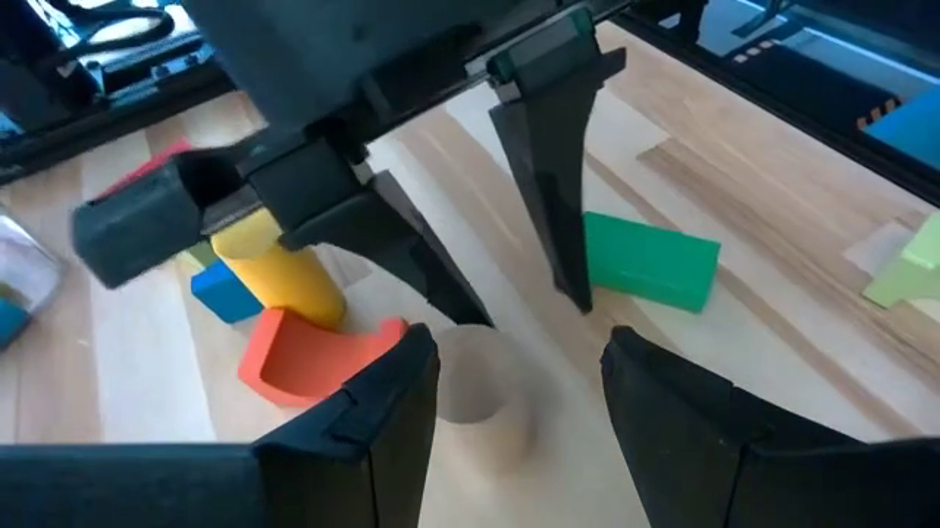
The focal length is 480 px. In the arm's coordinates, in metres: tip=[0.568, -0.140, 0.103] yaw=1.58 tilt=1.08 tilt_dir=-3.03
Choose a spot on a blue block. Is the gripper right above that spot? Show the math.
Blue block: pixel (225, 291)
Spot straight below the gripper: (544, 470)
Error right in the picture ≈ -0.129 m
Error up in the picture ≈ 0.071 m
Picture right, in the arm's axes = (cos(yaw), sin(yaw)) = (cos(1.58), sin(1.58)) = (-0.009, 1.000)
Picture up, in the arm's axes = (-sin(yaw), cos(yaw)) = (-1.000, -0.009)
Move = error right × picture right + error up × picture up = -0.129 × (-0.009, 1.000) + 0.071 × (-1.000, -0.009) = (-0.070, -0.130) m
Target = tip + move = (0.568, -0.140) + (-0.070, -0.130) = (0.498, -0.270) m
Length of the move = √((-0.070)² + (-0.130)²) = 0.148 m
Lined up (within 0.02 m)? 0.148 ≥ 0.02, so no
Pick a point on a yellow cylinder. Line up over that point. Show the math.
Yellow cylinder: pixel (272, 267)
Spot straight below the gripper: (544, 470)
Error right in the picture ≈ -0.089 m
Error up in the picture ≈ 0.058 m
Picture right, in the arm's axes = (cos(yaw), sin(yaw)) = (cos(1.58), sin(1.58)) = (-0.009, 1.000)
Picture up, in the arm's axes = (-sin(yaw), cos(yaw)) = (-1.000, -0.009)
Move = error right × picture right + error up × picture up = -0.089 × (-0.009, 1.000) + 0.058 × (-1.000, -0.009) = (-0.057, -0.090) m
Target = tip + move = (0.568, -0.140) + (-0.057, -0.090) = (0.511, -0.230) m
Length of the move = √((-0.057)² + (-0.090)²) = 0.107 m
Lined up before moving (within 0.02 m)? 0.107 ≥ 0.02, so no
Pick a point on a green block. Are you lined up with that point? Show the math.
Green block: pixel (649, 260)
Spot straight below the gripper: (544, 470)
Error right in the picture ≈ 0.052 m
Error up in the picture ≈ 0.076 m
Picture right, in the arm's axes = (cos(yaw), sin(yaw)) = (cos(1.58), sin(1.58)) = (-0.009, 1.000)
Picture up, in the arm's axes = (-sin(yaw), cos(yaw)) = (-1.000, -0.009)
Move = error right × picture right + error up × picture up = 0.052 × (-0.009, 1.000) + 0.076 × (-1.000, -0.009) = (-0.076, 0.051) m
Target = tip + move = (0.568, -0.140) + (-0.076, 0.051) = (0.492, -0.089) m
Length of the move = √((-0.076)² + 0.051²) = 0.092 m
Lined up (within 0.02 m)? 0.092 ≥ 0.02, so no
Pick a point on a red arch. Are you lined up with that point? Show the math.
Red arch: pixel (315, 354)
Spot straight below the gripper: (544, 470)
Error right in the picture ≈ -0.087 m
Error up in the picture ≈ 0.043 m
Picture right, in the arm's axes = (cos(yaw), sin(yaw)) = (cos(1.58), sin(1.58)) = (-0.009, 1.000)
Picture up, in the arm's axes = (-sin(yaw), cos(yaw)) = (-1.000, -0.009)
Move = error right × picture right + error up × picture up = -0.087 × (-0.009, 1.000) + 0.043 × (-1.000, -0.009) = (-0.042, -0.087) m
Target = tip + move = (0.568, -0.140) + (-0.042, -0.087) = (0.526, -0.227) m
Length of the move = √((-0.042)² + (-0.087)²) = 0.097 m
Lined up (within 0.02 m)? 0.097 ≥ 0.02, so no
